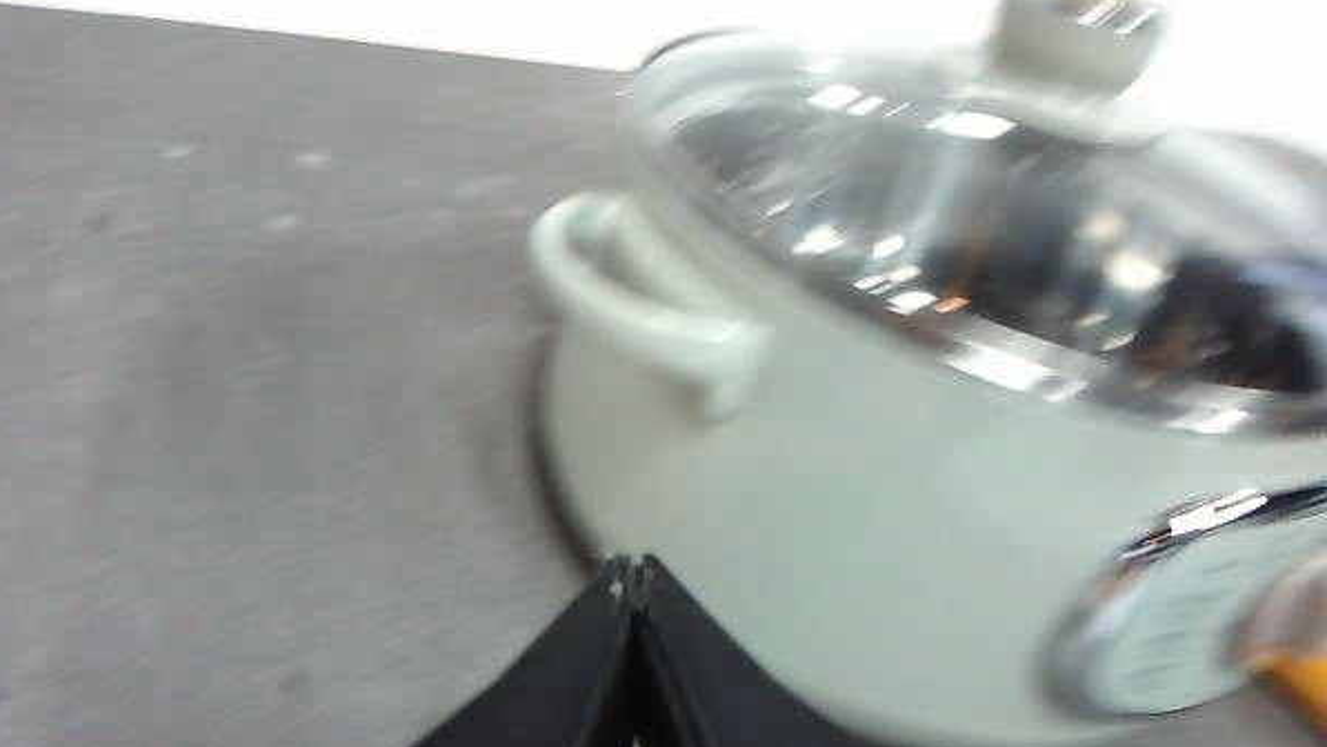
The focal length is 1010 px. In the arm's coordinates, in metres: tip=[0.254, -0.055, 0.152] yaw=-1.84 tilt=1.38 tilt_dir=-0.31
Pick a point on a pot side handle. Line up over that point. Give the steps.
Pot side handle: pixel (712, 352)
Spot straight below the gripper: below the image
Error right in the image ≈ 0.024 m
Error up in the image ≈ 0.106 m
Image right, in the arm's axes = (cos(yaw), sin(yaw)) = (cos(-1.84), sin(-1.84)) = (-0.266, -0.964)
Image up, in the arm's axes = (-sin(yaw), cos(yaw)) = (0.964, -0.266)
Move = error right · image right + error up · image up = 0.024 · (-0.266, -0.964) + 0.106 · (0.964, -0.266) = (0.096, -0.051) m
Goal = tip + move = (0.254, -0.055) + (0.096, -0.051) = (0.350, -0.106) m
Length of the move = √(0.096² + (-0.051)²) = 0.109 m
Already lined up (within 0.02 m)? 0.109 ≥ 0.02, so no
